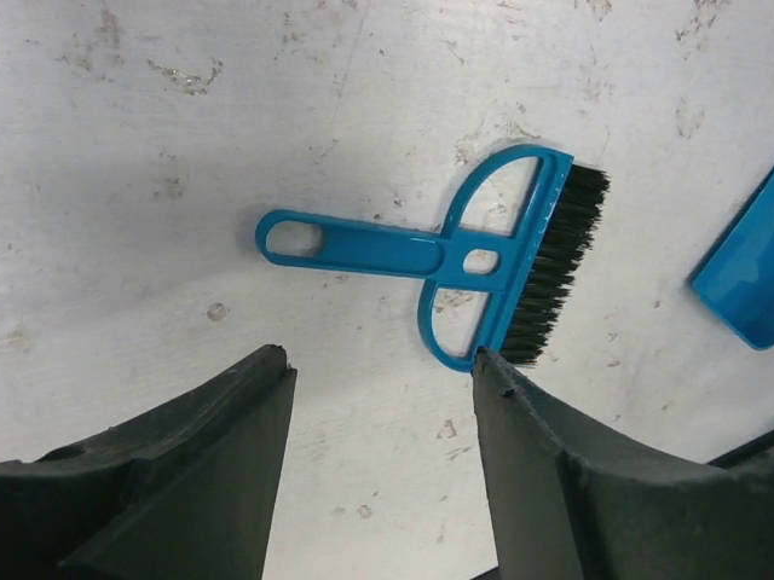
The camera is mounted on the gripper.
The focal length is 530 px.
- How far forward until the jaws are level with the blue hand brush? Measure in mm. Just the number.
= 60
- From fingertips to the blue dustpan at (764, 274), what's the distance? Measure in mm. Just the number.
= 342
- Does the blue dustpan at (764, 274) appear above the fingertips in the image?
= yes
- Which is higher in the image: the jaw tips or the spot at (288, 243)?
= the spot at (288, 243)
